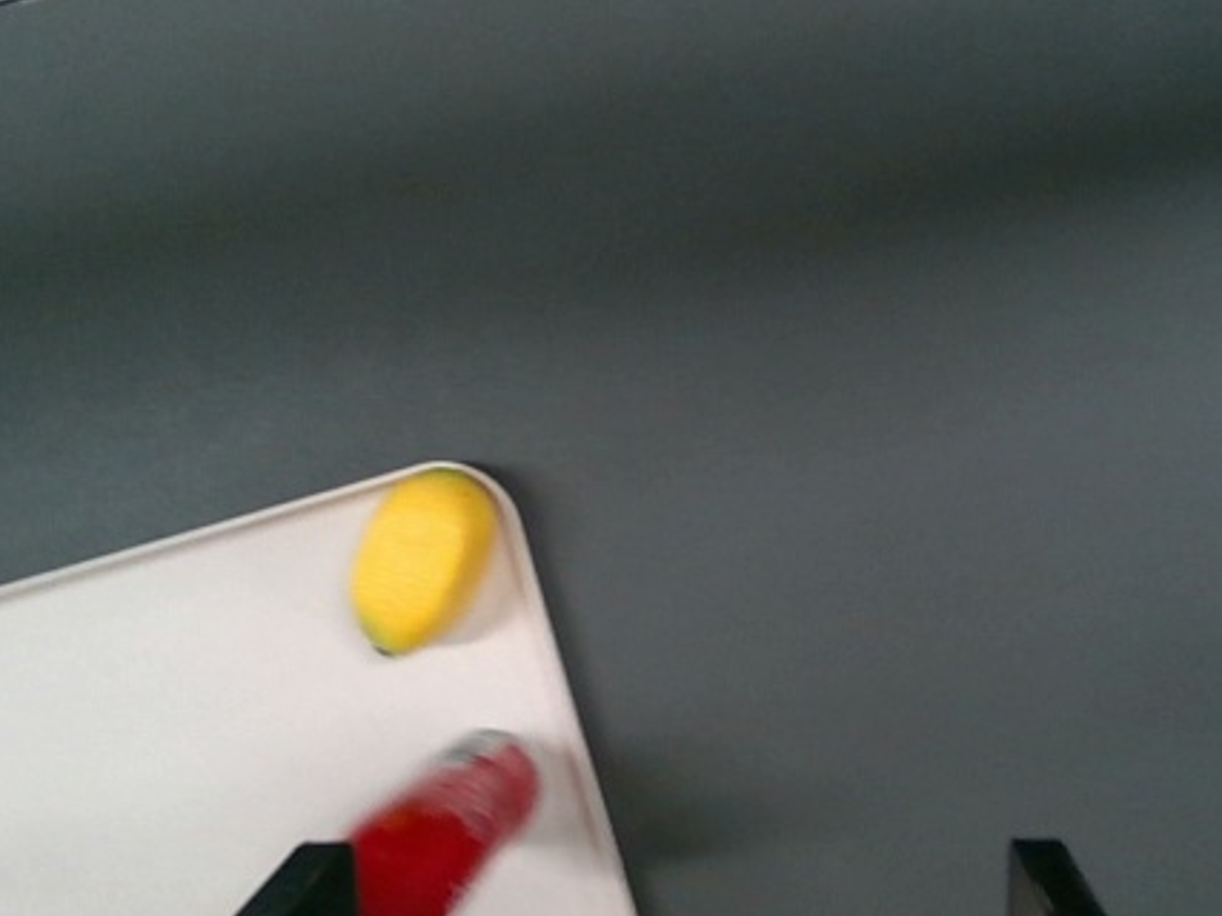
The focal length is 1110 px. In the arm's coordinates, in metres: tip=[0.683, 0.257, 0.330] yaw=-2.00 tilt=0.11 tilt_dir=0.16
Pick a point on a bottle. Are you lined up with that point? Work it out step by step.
Bottle: at (430, 840)
Going straight down, the gripper lands at: (770, 577)
Gap right in the picture ≈ -0.116 m
Gap up in the picture ≈ -0.078 m
Picture right, in the arm's axes = (cos(yaw), sin(yaw)) = (cos(-2.00), sin(-2.00)) = (-0.416, -0.909)
Picture up, in the arm's axes = (-sin(yaw), cos(yaw)) = (0.909, -0.416)
Move = gap right × picture right + gap up × picture up = -0.116 × (-0.416, -0.909) + (-0.078) × (0.909, -0.416) = (-0.023, 0.138) m
New position = tip + move = (0.683, 0.257) + (-0.023, 0.138) = (0.660, 0.395) m
Length of the move = √((-0.023)² + 0.138²) = 0.140 m
Lined up (within 0.02 m)? 0.140 ≥ 0.02, so no
